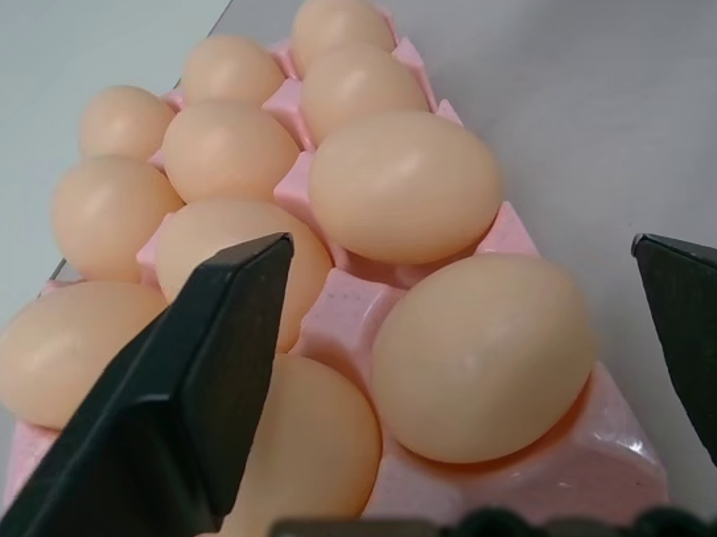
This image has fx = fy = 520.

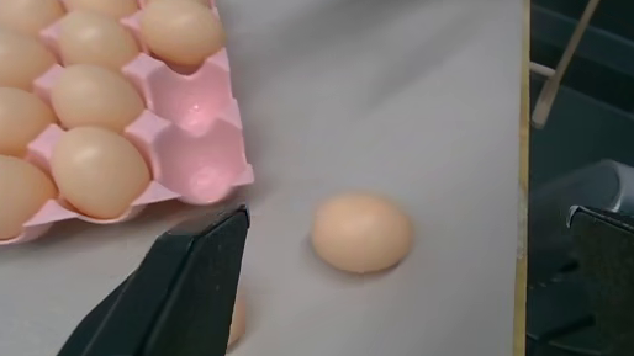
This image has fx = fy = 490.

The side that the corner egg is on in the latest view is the left.
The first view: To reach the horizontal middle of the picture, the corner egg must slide left.
